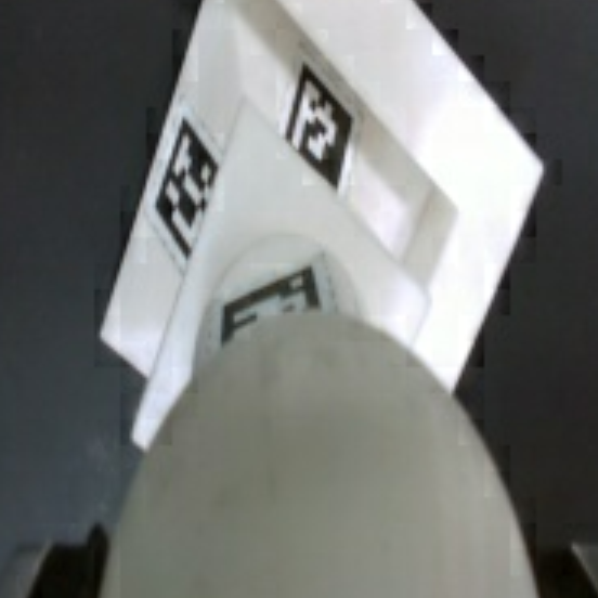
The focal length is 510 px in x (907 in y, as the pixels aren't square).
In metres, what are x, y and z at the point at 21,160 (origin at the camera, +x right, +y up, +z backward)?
(-0.095, 0.027, -0.173)

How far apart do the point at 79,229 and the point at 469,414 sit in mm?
156

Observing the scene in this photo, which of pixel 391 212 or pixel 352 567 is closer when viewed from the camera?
pixel 352 567

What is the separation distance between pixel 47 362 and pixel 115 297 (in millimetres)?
35

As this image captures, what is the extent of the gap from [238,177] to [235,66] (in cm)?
4.7

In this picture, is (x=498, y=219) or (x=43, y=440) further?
(x=43, y=440)

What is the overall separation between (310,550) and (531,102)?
16.5 cm

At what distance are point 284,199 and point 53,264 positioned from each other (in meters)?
0.101

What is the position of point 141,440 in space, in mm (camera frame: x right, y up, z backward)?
(-40, -20, -129)

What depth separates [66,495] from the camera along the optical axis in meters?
0.197

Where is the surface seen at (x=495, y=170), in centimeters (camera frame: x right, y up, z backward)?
(6.2, 2.3, -16.5)

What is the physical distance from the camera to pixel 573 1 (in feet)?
0.613

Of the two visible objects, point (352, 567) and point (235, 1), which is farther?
point (235, 1)

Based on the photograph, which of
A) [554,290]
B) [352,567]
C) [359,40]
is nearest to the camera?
[352,567]

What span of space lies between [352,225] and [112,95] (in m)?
0.093

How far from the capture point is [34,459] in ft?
0.633

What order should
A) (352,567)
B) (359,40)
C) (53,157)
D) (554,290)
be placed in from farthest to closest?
(554,290), (53,157), (359,40), (352,567)

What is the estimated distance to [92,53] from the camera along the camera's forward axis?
0.170 metres

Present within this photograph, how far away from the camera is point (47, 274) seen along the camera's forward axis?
0.595ft

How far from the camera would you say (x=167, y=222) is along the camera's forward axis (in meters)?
0.168

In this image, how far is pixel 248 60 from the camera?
6.39 inches

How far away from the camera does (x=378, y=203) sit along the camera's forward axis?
0.179m

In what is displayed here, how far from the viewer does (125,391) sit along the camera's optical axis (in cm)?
19.3
